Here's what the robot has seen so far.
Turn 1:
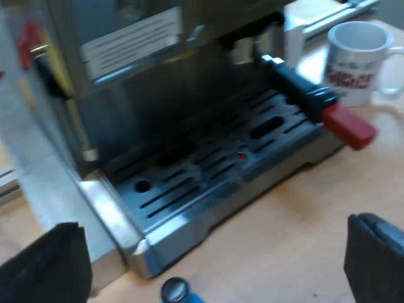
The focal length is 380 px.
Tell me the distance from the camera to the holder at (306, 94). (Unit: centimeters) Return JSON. {"result_cm": 35.3}
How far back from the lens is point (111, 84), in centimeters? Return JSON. {"result_cm": 26.4}
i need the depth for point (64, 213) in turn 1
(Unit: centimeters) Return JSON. {"result_cm": 41.2}
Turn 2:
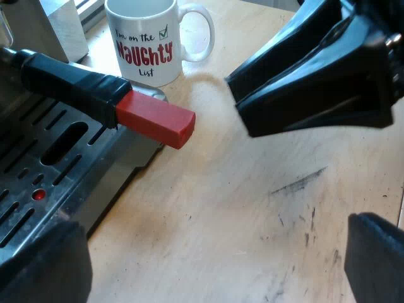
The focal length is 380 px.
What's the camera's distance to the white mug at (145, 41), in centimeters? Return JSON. {"result_cm": 43.1}
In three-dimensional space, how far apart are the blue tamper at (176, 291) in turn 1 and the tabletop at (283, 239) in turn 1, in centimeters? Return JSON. {"result_cm": 15.5}
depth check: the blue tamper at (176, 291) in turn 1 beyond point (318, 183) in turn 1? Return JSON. {"result": false}
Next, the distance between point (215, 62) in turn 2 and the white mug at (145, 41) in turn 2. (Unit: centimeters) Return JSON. {"result_cm": 11.7}
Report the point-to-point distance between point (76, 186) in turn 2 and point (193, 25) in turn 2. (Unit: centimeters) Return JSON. {"result_cm": 35.4}
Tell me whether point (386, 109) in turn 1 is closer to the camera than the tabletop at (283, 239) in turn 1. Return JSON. {"result": false}
